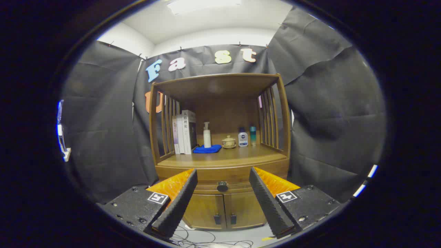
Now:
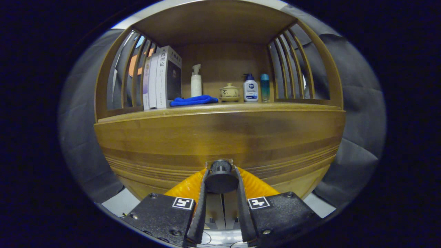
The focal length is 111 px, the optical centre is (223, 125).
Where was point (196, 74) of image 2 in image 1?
[207, 129]
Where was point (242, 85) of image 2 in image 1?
[237, 136]
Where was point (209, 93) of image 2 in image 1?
[216, 142]
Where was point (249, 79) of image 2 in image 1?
[241, 131]
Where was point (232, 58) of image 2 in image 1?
[230, 114]
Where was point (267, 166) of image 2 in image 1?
[240, 185]
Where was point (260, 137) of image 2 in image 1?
[235, 175]
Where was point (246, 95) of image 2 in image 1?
[239, 143]
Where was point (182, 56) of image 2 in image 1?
[195, 111]
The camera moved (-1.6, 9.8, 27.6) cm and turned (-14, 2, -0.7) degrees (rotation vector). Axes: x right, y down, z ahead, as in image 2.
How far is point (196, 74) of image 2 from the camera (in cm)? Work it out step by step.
Same point in image 1: (207, 129)
Lens distortion: too large to triangulate
Depth by eye ≈ 39.6 cm
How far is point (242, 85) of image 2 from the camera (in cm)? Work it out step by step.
Same point in image 1: (237, 136)
Lens distortion: too large to triangulate
Depth by eye ≈ 45.2 cm
